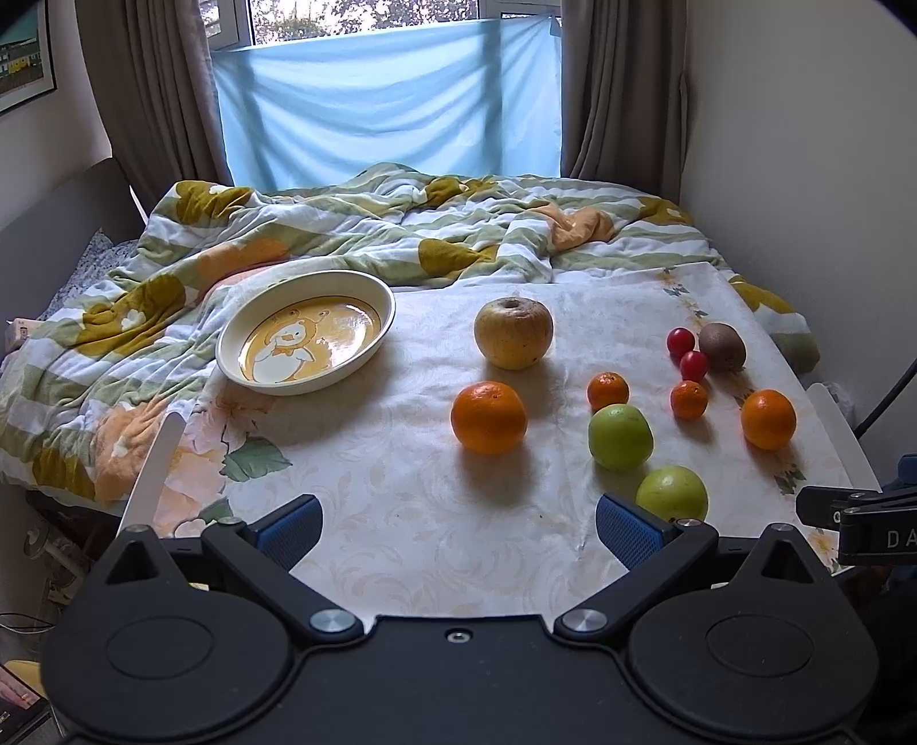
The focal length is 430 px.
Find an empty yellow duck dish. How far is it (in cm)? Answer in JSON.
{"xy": [307, 333], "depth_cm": 43.7}
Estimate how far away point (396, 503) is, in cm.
30.2
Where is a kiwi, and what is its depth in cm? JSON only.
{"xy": [721, 345], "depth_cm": 36.0}
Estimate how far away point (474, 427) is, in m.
0.30
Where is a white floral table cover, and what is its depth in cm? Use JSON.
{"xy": [402, 505], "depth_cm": 30.1}
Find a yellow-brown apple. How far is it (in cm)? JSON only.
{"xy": [513, 334], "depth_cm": 35.2}
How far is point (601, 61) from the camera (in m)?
0.99
